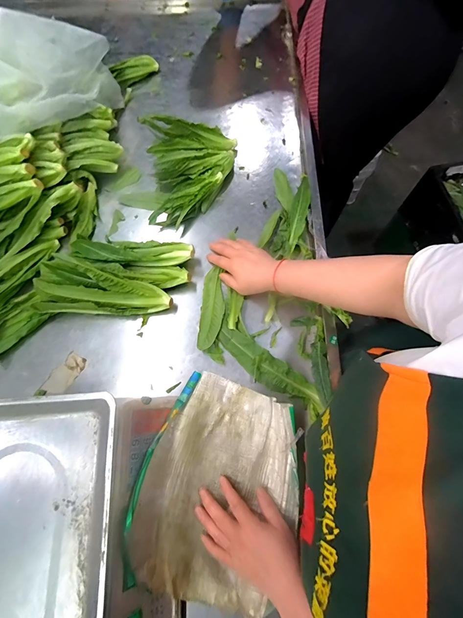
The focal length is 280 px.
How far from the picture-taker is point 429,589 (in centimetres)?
17.2

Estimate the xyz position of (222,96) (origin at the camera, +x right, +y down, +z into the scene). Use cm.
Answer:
(-2.3, -54.3, 72.5)

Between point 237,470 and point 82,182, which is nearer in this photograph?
point 237,470

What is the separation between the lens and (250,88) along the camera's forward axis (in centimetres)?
72.0

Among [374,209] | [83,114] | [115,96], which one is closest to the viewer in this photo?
[83,114]

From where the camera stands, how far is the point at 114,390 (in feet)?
1.59

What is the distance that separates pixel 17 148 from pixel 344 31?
0.66 meters

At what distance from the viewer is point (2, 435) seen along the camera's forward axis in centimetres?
36.5

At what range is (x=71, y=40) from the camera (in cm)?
58.6

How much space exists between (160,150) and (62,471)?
0.62 meters

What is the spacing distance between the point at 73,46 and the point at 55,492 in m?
0.82

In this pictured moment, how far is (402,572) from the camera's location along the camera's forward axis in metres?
0.19

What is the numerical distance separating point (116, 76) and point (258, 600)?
1.07 meters

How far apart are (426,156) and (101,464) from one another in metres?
2.20

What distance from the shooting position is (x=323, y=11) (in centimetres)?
56.5

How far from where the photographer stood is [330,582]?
22.6cm

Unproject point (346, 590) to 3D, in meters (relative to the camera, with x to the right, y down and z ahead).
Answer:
(0.087, 0.212, 0.214)

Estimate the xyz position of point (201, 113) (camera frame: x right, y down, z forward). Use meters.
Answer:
(-0.075, -0.492, 0.714)

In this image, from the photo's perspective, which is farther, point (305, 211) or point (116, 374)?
point (305, 211)

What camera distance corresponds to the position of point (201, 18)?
0.81 meters

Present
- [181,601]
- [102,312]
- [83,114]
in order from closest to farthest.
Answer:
[181,601], [102,312], [83,114]

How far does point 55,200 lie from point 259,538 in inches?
25.23

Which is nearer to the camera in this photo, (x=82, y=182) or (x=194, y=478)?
(x=194, y=478)
